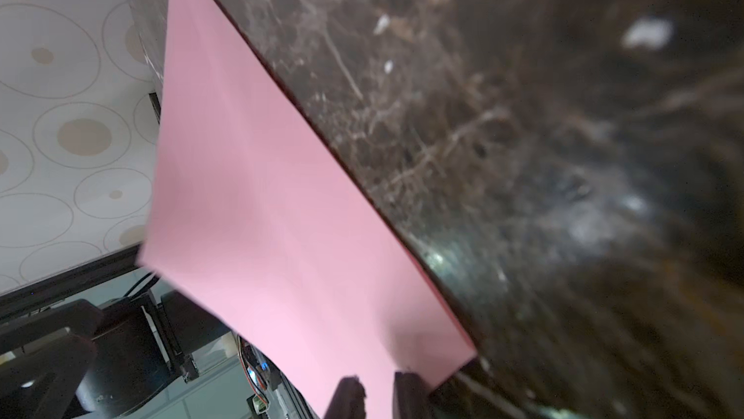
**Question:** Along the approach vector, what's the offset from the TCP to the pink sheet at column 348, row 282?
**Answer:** 0.019 m

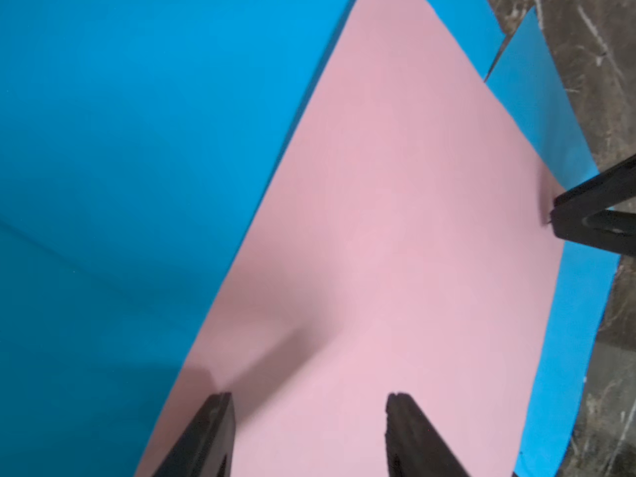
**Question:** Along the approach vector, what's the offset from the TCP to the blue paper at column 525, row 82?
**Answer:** 0.133 m

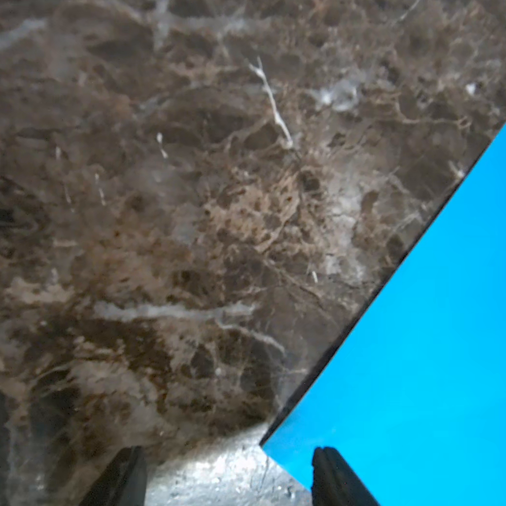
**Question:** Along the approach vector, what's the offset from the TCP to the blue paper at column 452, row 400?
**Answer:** 0.034 m

